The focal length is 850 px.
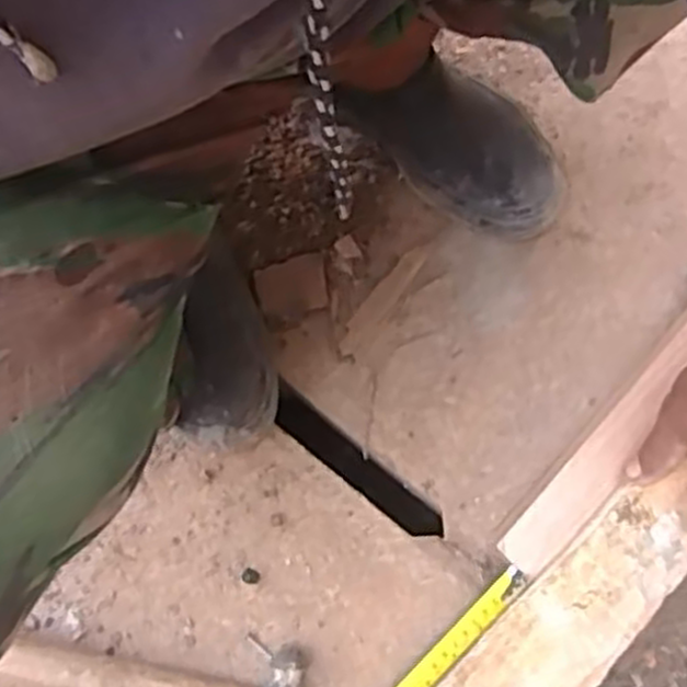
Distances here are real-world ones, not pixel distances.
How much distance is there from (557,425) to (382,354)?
14.9 centimetres

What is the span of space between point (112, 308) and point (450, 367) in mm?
397

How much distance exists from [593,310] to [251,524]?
32.0cm

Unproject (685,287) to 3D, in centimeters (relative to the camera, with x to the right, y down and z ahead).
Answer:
(28.0, -4.4, 67.8)

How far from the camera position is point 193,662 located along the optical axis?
2.047 feet

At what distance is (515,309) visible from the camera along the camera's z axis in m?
0.681

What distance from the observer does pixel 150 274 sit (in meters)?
0.347

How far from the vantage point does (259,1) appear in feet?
0.897

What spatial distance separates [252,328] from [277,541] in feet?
0.540

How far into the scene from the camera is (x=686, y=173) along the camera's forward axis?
708mm

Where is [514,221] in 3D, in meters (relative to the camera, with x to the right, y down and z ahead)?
(0.137, -0.095, 0.672)

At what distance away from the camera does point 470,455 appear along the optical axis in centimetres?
65.5

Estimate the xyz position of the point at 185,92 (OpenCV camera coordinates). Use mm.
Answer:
(-49, -79, 281)

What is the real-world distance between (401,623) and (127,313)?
0.390 meters

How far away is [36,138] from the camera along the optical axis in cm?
26.7

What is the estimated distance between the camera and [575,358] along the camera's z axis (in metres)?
0.667

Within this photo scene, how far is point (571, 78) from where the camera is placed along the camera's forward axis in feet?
2.122
